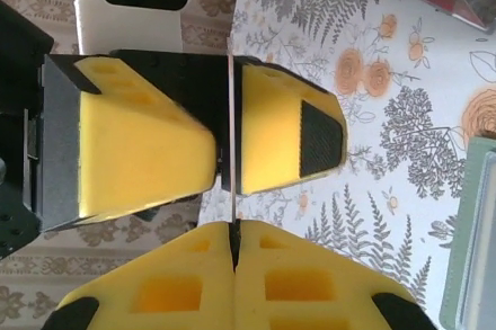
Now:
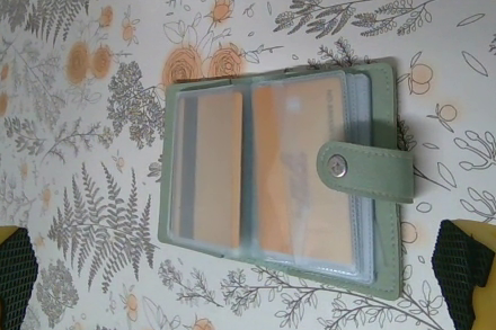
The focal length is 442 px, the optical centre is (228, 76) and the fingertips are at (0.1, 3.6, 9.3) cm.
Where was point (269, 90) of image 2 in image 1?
out of view
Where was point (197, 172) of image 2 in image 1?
out of view
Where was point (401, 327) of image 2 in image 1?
out of view
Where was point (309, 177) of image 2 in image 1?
out of view
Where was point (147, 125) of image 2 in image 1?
[433, 172]
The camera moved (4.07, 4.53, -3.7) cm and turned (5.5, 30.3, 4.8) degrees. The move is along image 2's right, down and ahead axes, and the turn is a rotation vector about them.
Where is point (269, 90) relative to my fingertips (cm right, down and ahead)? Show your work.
Same point in image 1: out of view, so can't triangulate
Depth ≈ 23.6 cm
Right of the camera = (x − centre x) × depth ÷ focal length = (269 − 228) × 23.6 ÷ 442 = 2.2 cm
Down from the camera = (y − centre y) × depth ÷ focal length = (90 − 76) × 23.6 ÷ 442 = 0.7 cm
From the fingertips = (right, down, depth) − fingertips = (2.2, 0.7, 23.6) − (0.1, 3.6, 9.3) = (2.1, -2.9, 14.3) cm
If I closed now, would that point be between the fingertips? no
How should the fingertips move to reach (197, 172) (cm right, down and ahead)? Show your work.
Same point in image 1: out of view, so can't triangulate
Depth ≈ 26.4 cm
Right of the camera = (x − centre x) × depth ÷ focal length = (197 − 228) × 26.4 ÷ 442 = -1.9 cm
Down from the camera = (y − centre y) × depth ÷ focal length = (172 − 76) × 26.4 ÷ 442 = 5.7 cm
From the fingertips = (right, down, depth) − fingertips = (-1.9, 5.7, 26.4) − (0.1, 3.6, 9.3) = (-2.0, 2.1, 17.1) cm
If I closed now, would that point be between the fingertips? no
